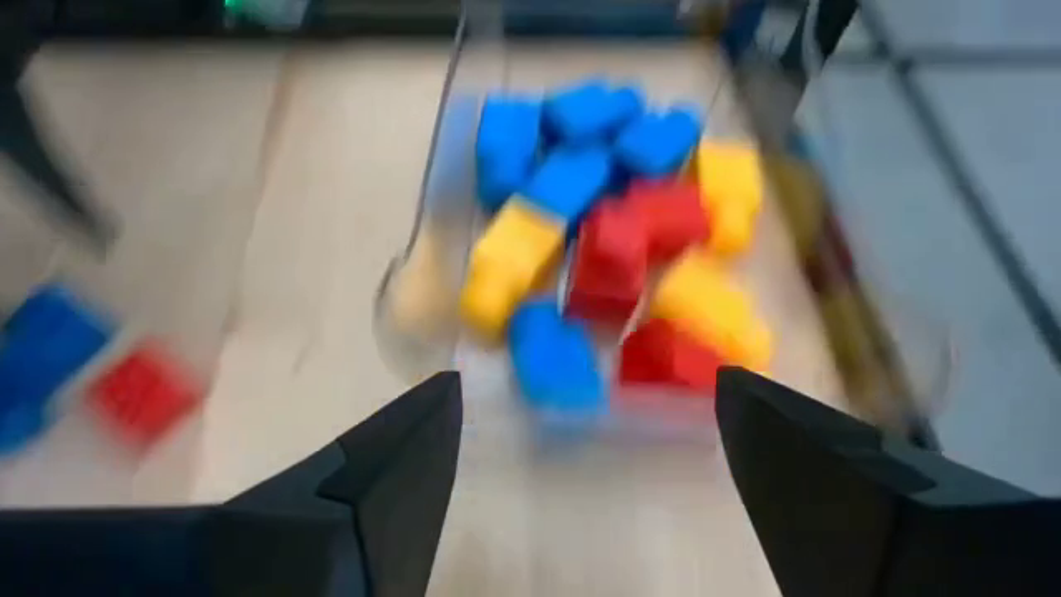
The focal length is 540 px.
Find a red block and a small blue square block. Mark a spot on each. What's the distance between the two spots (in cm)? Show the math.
Red block: pixel (145, 395), depth ~ 22.3 cm
Small blue square block: pixel (566, 189), depth ~ 26.8 cm
Gap across the image ~ 20.2 cm
Depth gap = 26.8 - 22.3 = 4.5 cm
Straight-line distance = sqrt(gap across the image**2 + depth gap**2) = sqrt(20.2**2 + 4.5**2) = 20.7 cm
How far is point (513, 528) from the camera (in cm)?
22.4
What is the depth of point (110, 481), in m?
0.22
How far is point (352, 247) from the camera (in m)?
0.29
